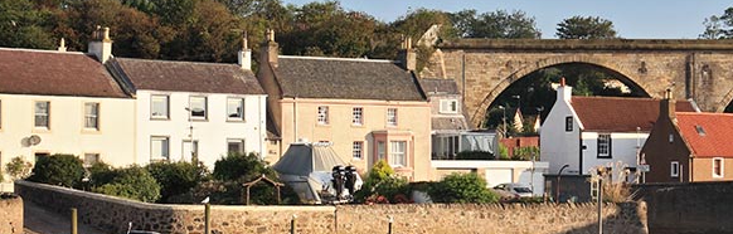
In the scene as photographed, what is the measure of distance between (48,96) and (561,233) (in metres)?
20.6

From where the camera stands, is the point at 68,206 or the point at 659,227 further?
the point at 659,227

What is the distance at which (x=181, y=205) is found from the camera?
5256cm

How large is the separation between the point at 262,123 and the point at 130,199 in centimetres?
1219

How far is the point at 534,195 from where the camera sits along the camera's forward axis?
227ft

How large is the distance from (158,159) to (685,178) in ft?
78.2

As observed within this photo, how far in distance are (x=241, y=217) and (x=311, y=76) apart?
688 inches

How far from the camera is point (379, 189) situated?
61.3m

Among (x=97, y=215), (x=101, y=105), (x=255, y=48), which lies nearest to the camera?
(x=97, y=215)

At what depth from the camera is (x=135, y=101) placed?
64.2m

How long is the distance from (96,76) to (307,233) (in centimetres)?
1396

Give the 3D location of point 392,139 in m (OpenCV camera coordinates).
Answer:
(1.14, 0.97, 70.03)

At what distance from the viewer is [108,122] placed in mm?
63262

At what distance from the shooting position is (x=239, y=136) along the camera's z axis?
66.8 meters

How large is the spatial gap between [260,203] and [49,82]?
11176mm

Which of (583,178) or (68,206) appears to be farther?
(583,178)

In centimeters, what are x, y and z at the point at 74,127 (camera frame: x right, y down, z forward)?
(-1130, 42, 6245)

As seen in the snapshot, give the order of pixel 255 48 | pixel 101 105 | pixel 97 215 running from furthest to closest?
1. pixel 255 48
2. pixel 101 105
3. pixel 97 215

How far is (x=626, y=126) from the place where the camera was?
77.7m

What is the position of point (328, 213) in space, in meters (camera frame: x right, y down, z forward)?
(-1.35, 3.40, 56.22)

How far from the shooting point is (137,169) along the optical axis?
193 ft

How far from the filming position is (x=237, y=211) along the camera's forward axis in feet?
176
